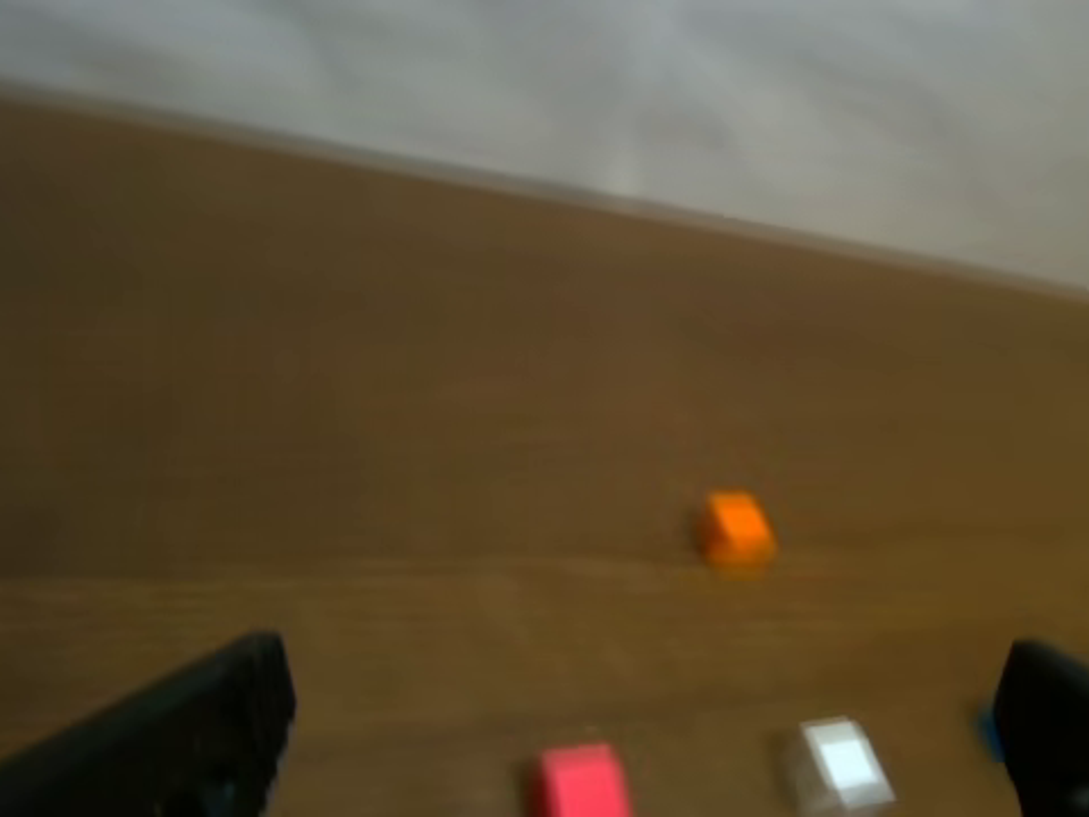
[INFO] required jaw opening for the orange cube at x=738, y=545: 3.3 centimetres.
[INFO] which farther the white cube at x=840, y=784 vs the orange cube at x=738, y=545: The orange cube.
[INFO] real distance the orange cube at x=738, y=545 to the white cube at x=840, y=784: 12.2 centimetres.
